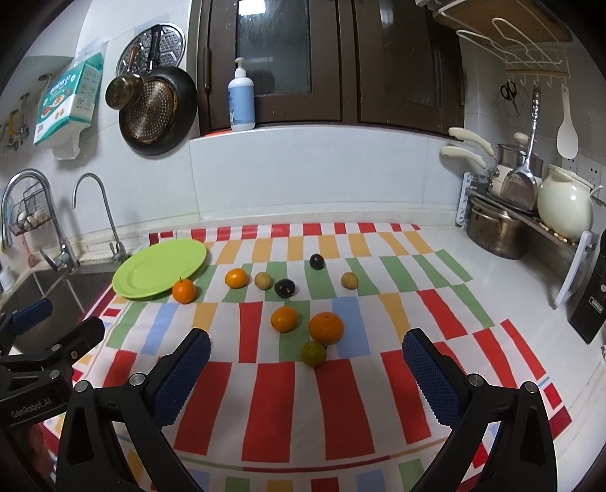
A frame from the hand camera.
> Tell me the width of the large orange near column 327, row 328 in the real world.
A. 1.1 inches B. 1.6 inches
B. 1.6 inches
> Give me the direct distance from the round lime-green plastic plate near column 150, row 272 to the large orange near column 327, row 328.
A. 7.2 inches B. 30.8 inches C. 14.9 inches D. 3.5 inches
C. 14.9 inches
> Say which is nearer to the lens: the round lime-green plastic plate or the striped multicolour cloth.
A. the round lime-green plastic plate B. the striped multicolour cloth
B. the striped multicolour cloth
